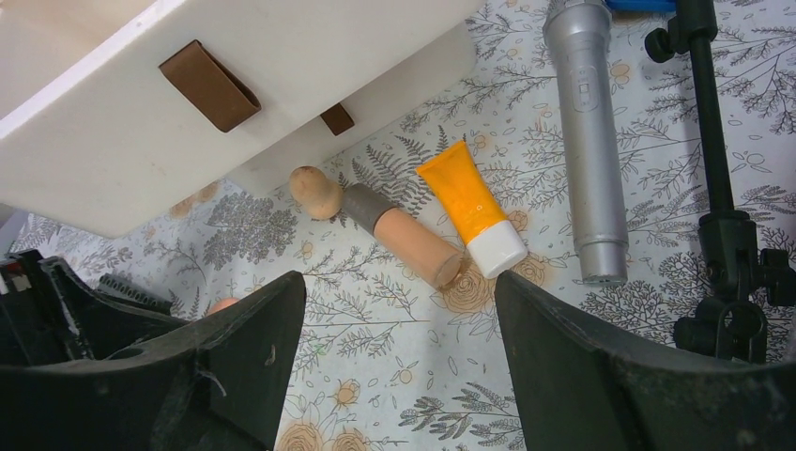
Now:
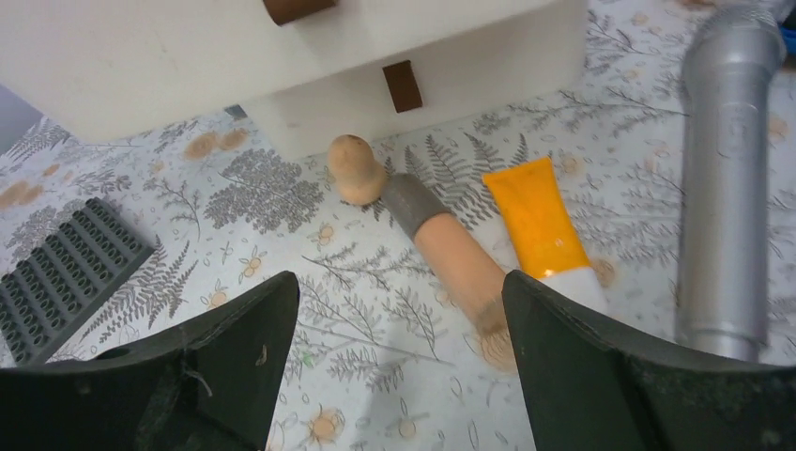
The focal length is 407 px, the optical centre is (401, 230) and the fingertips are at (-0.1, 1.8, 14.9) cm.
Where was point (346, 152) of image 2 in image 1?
[303, 182]
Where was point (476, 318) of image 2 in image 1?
[433, 280]
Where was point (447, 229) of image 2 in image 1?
[397, 221]
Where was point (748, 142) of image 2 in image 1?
[593, 96]
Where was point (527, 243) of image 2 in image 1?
[457, 214]
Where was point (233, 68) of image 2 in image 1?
[204, 163]
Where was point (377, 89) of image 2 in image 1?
[316, 126]
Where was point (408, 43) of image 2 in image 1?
[321, 110]
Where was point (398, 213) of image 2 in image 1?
[357, 218]
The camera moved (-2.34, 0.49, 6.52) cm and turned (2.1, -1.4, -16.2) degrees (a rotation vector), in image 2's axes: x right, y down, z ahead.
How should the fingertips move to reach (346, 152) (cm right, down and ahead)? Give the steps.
Same point in image 1: (303, 182)
Lens distortion: small
Corrected for the turn = (303, 182) rotated by (-2.1, 1.4, 16.2) degrees = (329, 173)
Shift in y = 173 − 152 = 21 px
Pixels from centre = 173 − 230 = -57 px
Depth = (focal length × move down − pixels from centre × move ahead) / shift = (407 × 0.49 − (-57) × 6.52) / 21 = (199.43 − (-371.64)) / 21 = 571.07 / 21 = 27.2 cm
Right of the camera = (x − centre x) × depth / focal length = (346 − 401) × 27.2 / 407 = -3.7 cm
Down from the camera = (y − centre y) × depth / focal length = (152 − 230) × 27.2 / 407 = -5.2 cm
From the fingertips = (right, down, depth) − fingertips = (-3.7, -5.2, 27.2) − (-0.1, 1.8, 14.9) = (-3.6, -7.0, 12.3) cm
Between the fingers? no
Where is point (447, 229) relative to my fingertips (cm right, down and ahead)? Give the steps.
Same point in image 1: (397, 221)
Lens distortion: small
Corrected for the turn = (397, 221) rotated by (-2.1, 1.4, 16.2) degrees = (407, 236)
Shift in x = 407 − 447 = -40 px
Pixels from centre = 407 − 401 = 6 px
Depth = (focal length × move right − pixels from centre × move ahead) / shift = (407 × (-2.34) − 6 × 6.52) / (-40) = (-952.38 − 39.12) / (-40) = -991.5 / (-40) = 24.8 cm
Right of the camera = (x − centre x) × depth / focal length = (447 − 401) × 24.8 / 407 = 2.8 cm
Down from the camera = (y − centre y) × depth / focal length = (229 − 230) × 24.8 / 407 = -0.1 cm
From the fingertips = (right, down, depth) − fingertips = (2.8, -0.1, 24.8) − (-0.1, 1.8, 14.9) = (2.9, -1.9, 9.9) cm
Between the fingers? no
